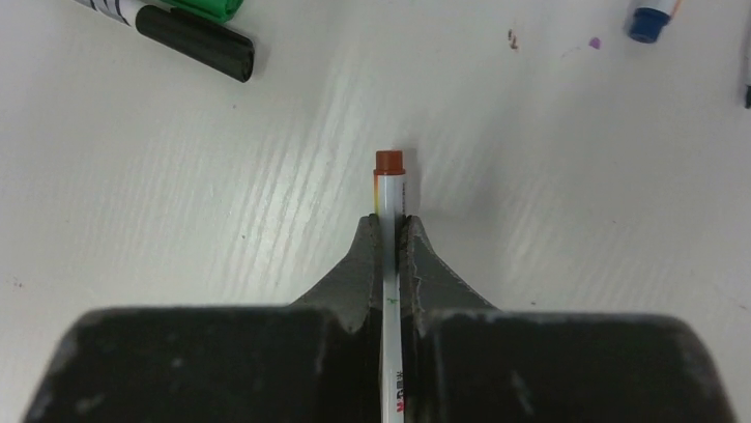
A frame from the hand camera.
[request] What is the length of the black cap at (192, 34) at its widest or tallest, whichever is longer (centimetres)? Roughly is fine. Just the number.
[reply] 4
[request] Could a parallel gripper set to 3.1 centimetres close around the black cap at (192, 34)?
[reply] Yep
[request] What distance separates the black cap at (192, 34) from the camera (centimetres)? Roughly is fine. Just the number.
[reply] 15
